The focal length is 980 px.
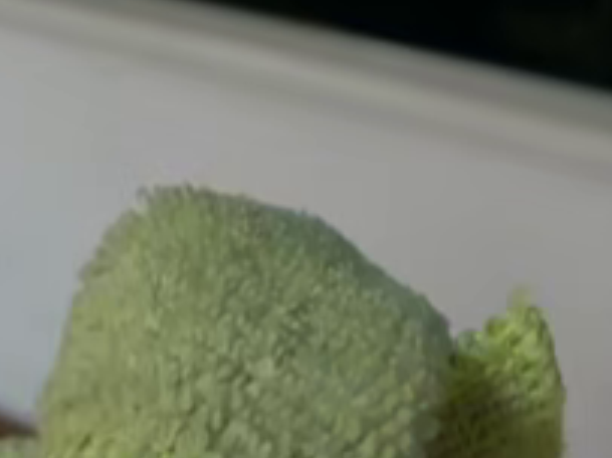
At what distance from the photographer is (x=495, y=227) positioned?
585 mm

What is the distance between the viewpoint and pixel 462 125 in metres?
0.564

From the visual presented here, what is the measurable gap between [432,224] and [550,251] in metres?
0.073

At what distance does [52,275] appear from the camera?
2.576ft

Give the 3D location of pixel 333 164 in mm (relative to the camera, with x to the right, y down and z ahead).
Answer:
(17, -41, 615)

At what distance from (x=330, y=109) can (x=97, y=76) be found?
0.174 metres

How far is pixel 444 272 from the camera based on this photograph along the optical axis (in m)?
0.617

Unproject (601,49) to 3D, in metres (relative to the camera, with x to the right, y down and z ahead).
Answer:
(0.179, -0.109, 0.591)

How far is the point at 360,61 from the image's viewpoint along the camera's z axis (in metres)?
0.598

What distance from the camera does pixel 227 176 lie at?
2.154 feet

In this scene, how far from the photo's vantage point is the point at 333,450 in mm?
83

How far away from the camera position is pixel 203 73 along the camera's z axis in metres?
0.628

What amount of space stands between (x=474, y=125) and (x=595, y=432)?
0.713 feet

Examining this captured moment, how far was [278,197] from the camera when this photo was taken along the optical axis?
0.646 metres

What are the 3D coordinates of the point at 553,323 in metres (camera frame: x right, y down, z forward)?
(0.151, 0.058, 0.600)
